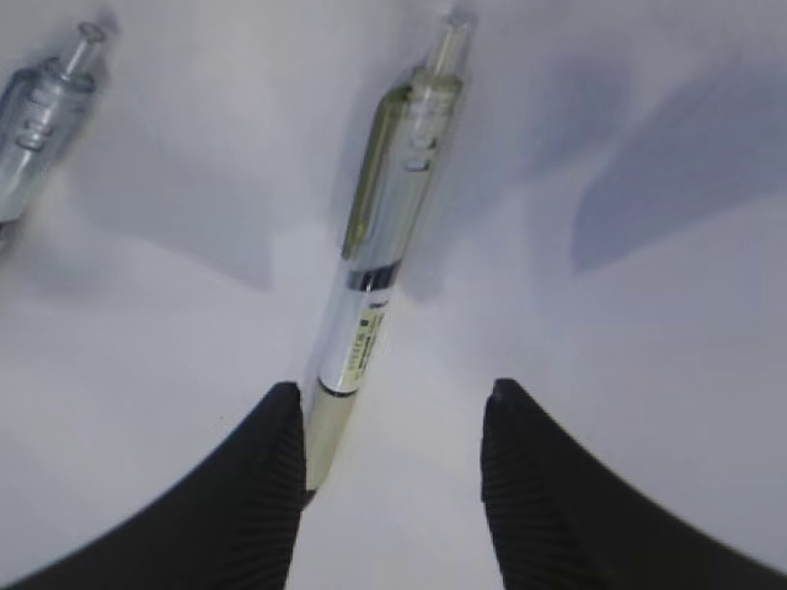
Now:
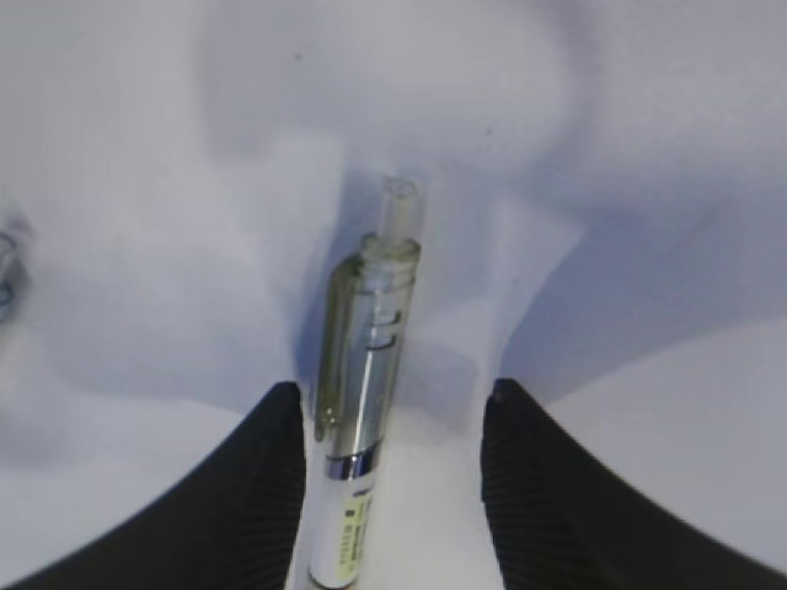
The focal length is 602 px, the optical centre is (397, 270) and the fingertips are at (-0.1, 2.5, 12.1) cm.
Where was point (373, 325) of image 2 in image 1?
[411, 148]
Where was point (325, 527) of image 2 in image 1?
[339, 336]
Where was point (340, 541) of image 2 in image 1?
[351, 347]
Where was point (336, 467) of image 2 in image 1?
[357, 279]
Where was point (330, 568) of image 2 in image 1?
[339, 372]
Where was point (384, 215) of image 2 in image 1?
[436, 46]
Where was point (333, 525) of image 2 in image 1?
[348, 333]
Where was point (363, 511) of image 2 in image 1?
[375, 325]
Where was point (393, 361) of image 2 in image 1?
[422, 187]
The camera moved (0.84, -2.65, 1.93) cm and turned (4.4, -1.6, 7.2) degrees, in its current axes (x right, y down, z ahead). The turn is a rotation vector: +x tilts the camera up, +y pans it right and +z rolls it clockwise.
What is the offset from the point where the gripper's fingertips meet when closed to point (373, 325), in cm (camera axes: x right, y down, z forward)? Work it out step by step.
Same point in image 1: (411, 148)
Lens distortion: small
Without the rotation = (411, 148) rotated by (-4.4, 1.6, -7.2) degrees = (415, 193)
Parallax in y = 193 − 325 = -132 px
Pixels from centre = 193 − 270 = -77 px
Depth = (focal length × move down − pixels from centre × move ahead) / parallax = (602 × (-2.65) − (-77) × 1.93) / (-132) = (-1595.3 − (-148.61)) / (-132) = -1446.69 / (-132) = 11.0 cm
Right of the camera = (x − centre x) × depth / focal length = (373 − 397) × 11.0 / 602 = -0.4 cm
Down from the camera = (y − centre y) × depth / focal length = (325 − 270) × 11.0 / 602 = 1.0 cm
From the fingertips = (right, down, depth) − fingertips = (-0.4, 1.0, 11.0) − (-0.1, 2.5, 12.1) = (-0.3, -1.5, -1.1) cm
Between the fingers? no
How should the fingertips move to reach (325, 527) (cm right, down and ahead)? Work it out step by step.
Same point in image 1: (339, 336)
Lens distortion: small
Without the rotation = (339, 336) rotated by (-4.4, 1.6, -7.2) degrees = (367, 389)
Parallax in y = 389 − 527 = -138 px
Pixels from centre = 389 − 270 = 119 px
Depth = (focal length × move down − pixels from centre × move ahead) / parallax = (602 × (-2.65) − 119 × 1.93) / (-138) = (-1595.3 − 229.67) / (-138) = -1824.97 / (-138) = 13.2 cm
Right of the camera = (x − centre x) × depth / focal length = (325 − 397) × 13.2 / 602 = -1.6 cm
Down from the camera = (y − centre y) × depth / focal length = (527 − 270) × 13.2 / 602 = 5.6 cm
From the fingertips = (right, down, depth) − fingertips = (-1.6, 5.6, 13.2) − (-0.1, 2.5, 12.1) = (-1.5, 3.1, 1.1) cm
Between the fingers? no
